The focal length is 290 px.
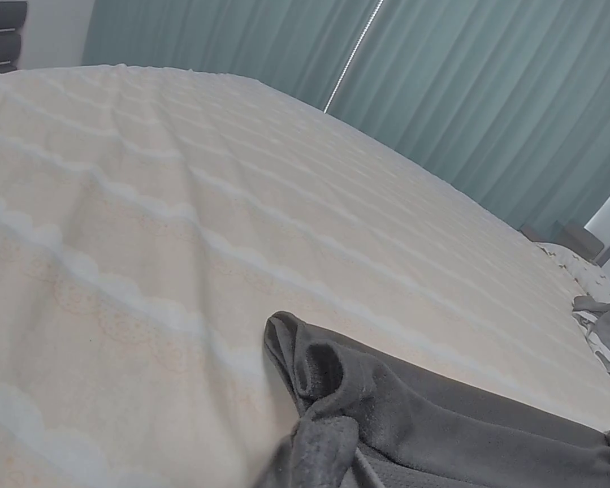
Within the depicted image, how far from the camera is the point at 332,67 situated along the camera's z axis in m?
1.398

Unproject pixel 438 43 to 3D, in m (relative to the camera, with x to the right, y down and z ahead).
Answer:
(0.639, -1.004, 1.235)

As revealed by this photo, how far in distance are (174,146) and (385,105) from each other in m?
1.416

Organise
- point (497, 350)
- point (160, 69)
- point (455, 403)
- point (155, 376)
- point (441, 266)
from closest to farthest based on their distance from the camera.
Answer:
point (155, 376) < point (455, 403) < point (497, 350) < point (441, 266) < point (160, 69)

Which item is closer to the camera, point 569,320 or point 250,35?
point 569,320

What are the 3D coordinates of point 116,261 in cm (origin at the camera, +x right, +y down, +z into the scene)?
(-10.2, 0.7, 14.3)

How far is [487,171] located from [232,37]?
154.9cm

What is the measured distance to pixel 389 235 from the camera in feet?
1.133

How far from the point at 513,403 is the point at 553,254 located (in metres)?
1.417

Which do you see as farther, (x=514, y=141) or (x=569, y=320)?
(x=514, y=141)

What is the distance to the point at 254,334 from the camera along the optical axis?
146 millimetres

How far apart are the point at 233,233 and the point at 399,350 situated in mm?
143

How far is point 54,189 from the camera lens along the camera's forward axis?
0.164 meters

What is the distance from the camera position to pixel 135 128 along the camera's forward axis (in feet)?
0.957

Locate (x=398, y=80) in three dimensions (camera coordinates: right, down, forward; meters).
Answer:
(0.461, -0.838, 1.364)

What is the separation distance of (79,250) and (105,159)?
0.394ft

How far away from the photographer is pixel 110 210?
17.2cm

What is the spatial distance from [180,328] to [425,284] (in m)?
0.242

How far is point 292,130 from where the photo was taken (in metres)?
0.595

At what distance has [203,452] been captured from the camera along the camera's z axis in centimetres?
8.9

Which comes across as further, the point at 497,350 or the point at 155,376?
the point at 497,350

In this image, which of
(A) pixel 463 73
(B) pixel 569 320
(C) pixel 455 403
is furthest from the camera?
(A) pixel 463 73

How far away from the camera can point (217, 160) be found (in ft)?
0.997
